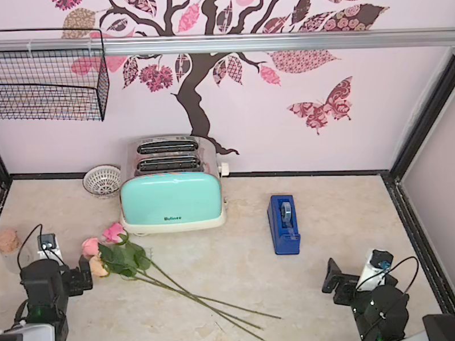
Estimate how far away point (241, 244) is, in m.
1.082
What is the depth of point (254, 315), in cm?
95.1
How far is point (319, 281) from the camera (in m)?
1.009
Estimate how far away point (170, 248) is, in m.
1.070
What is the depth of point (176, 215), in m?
1.060
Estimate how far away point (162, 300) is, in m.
0.974
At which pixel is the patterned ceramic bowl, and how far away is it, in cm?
(101, 180), 119.3 cm
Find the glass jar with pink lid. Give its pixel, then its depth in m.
(7, 237), 0.952 m
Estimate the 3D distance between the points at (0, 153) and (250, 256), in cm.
76.6
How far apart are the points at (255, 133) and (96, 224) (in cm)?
52.0
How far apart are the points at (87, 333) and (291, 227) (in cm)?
55.4
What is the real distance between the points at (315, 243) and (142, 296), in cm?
46.6
